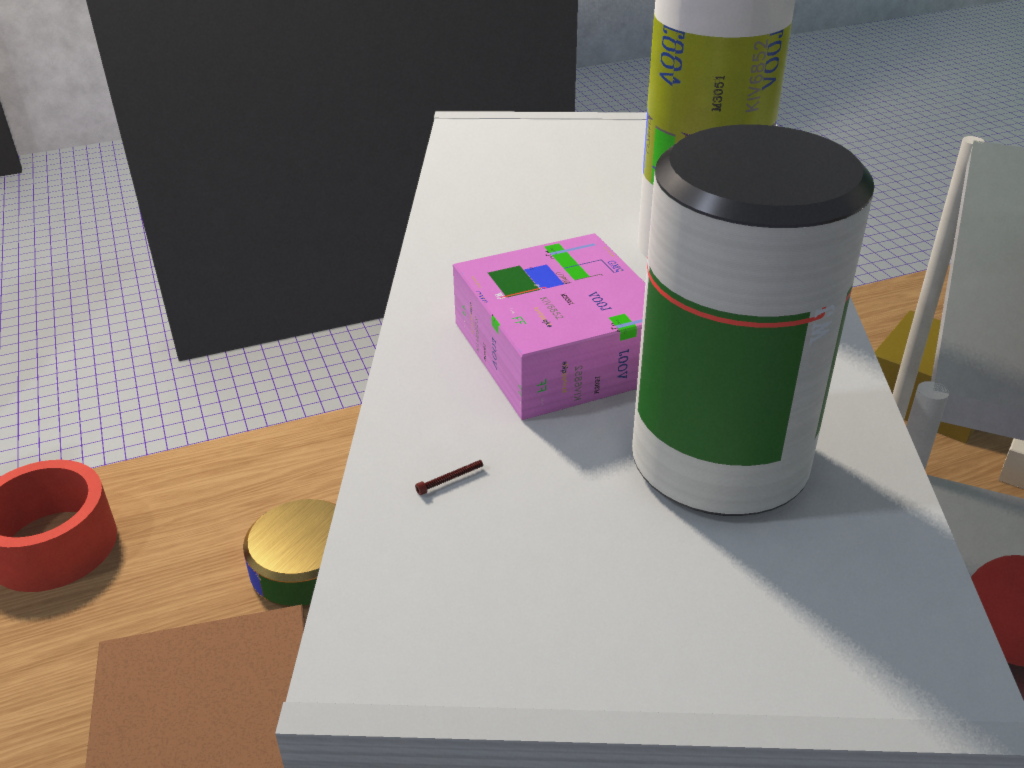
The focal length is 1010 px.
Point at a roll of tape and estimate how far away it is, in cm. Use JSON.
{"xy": [59, 545], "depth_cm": 74.1}
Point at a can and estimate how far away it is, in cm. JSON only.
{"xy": [744, 312], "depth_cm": 30.3}
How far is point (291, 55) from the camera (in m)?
1.821
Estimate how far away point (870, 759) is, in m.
0.286
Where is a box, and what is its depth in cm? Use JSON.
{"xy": [553, 322], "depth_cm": 40.1}
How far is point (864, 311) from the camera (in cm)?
105.2
